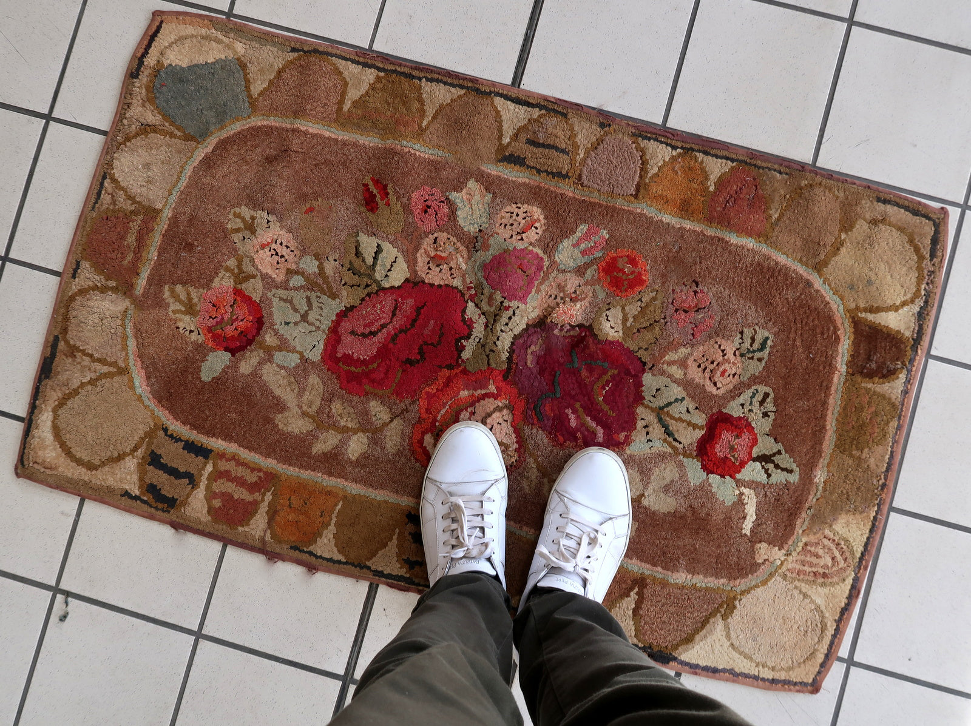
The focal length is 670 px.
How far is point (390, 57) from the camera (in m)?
0.97
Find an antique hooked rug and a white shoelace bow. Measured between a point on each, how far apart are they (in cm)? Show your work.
Antique hooked rug: at (493, 312), depth ≈ 94.2 cm
White shoelace bow: at (575, 546), depth ≈ 91.0 cm
Difference across the image ≈ 34.0 cm
Depth difference = 94.2 − 91.0 = 3.2 cm
Straight-line distance = √(difference across the image² + depth difference²) = √(34.0² + 3.2²) = 34.2 cm
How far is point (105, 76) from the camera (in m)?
0.97
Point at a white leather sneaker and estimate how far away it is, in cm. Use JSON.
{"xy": [465, 504], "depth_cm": 91.6}
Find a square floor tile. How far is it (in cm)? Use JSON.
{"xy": [140, 564], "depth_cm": 95.1}
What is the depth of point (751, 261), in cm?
93.5
